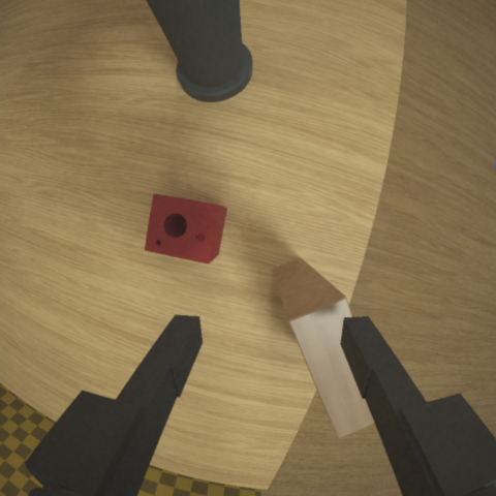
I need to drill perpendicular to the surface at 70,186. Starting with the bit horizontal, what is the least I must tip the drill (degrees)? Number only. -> 90
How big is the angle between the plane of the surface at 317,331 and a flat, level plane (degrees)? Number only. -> 0
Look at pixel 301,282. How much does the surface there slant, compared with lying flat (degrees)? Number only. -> 90
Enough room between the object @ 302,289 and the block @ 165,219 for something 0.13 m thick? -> no
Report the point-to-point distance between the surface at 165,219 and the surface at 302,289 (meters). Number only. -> 0.13
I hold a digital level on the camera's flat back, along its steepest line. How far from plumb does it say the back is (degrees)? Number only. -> 84
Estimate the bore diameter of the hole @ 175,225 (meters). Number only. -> 0.02
